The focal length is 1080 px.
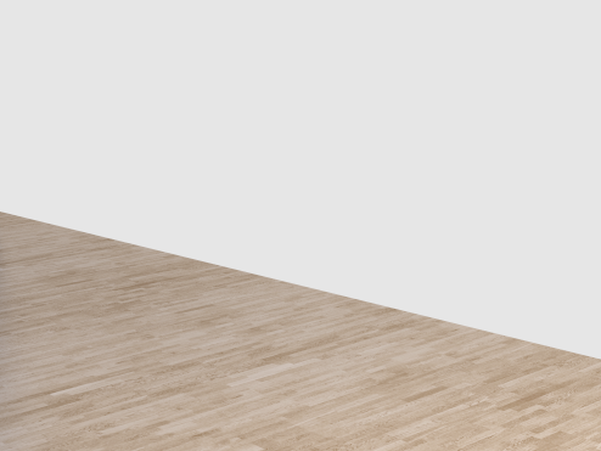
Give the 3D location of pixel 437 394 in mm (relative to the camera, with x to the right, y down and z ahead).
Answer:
(435, 539, 3439)

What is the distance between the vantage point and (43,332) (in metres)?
4.20

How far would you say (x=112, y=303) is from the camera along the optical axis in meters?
4.64

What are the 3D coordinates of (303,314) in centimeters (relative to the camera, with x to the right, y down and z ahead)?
(1, 36, 442)

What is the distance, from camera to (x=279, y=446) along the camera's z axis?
303 centimetres

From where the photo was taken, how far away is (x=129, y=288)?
489cm

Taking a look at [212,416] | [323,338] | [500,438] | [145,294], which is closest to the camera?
[500,438]

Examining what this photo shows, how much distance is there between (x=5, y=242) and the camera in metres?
6.00

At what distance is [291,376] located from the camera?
3636 mm

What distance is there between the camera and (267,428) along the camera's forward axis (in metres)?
3.17

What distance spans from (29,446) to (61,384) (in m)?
0.54

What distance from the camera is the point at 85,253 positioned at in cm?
568

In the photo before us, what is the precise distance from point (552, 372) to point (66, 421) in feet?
5.27

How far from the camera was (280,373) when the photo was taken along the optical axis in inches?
144

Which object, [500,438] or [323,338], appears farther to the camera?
[323,338]

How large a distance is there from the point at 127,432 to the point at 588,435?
4.36ft

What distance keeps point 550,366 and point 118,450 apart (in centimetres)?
154

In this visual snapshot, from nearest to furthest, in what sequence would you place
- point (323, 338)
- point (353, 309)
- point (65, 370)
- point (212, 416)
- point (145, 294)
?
point (212, 416)
point (65, 370)
point (323, 338)
point (353, 309)
point (145, 294)

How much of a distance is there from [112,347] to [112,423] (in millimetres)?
799

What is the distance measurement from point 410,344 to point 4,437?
154 centimetres

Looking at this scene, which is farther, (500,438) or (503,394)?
(503,394)

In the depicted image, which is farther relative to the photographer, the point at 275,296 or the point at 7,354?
the point at 275,296

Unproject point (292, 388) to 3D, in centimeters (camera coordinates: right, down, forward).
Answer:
(-3, 53, 351)
